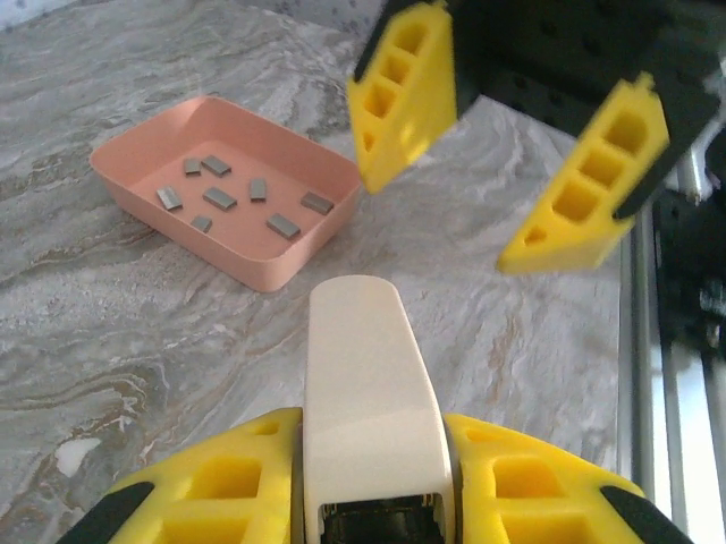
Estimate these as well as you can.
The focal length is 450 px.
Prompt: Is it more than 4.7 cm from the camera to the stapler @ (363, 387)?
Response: Yep.

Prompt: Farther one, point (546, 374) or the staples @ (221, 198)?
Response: The staples @ (221, 198).

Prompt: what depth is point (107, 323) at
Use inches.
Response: 11 in.

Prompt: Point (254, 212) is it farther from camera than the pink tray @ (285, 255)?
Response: Yep.

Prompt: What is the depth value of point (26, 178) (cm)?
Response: 37 cm.

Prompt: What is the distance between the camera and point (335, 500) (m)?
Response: 0.06 m.

